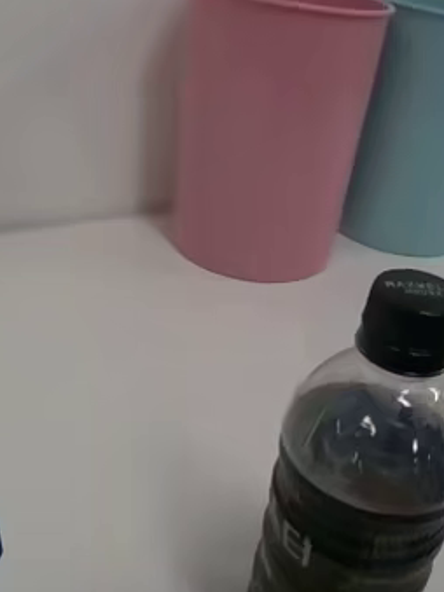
How far is the spot at (35, 9) from where the picture was taken in inches? Spell it out. Twenty-two inches.
how far between the spot at (409, 175) and the spot at (341, 182)
Answer in inches. Spell it out. Four inches.
Who's closer to the camera, the spot at (399, 224) or the spot at (336, 374)? The spot at (336, 374).
What's the camera's distance to the spot at (409, 175) in inches? Spell it out. Twenty-five inches.
What's the z-distance of the spot at (317, 463) from the camera in inches? Spell it out. Nine inches.
How far does the spot at (275, 175) lie from the point of view of this shot in inches? Spell it out. Twenty-one inches.
How far do you reckon the spot at (336, 374) is from the spot at (35, 9) in inches? Spell it out. Seventeen inches.
Compute the depth of the spot at (341, 182) in camera coordinates. Answer in inches. Spell it out. Twenty-three inches.
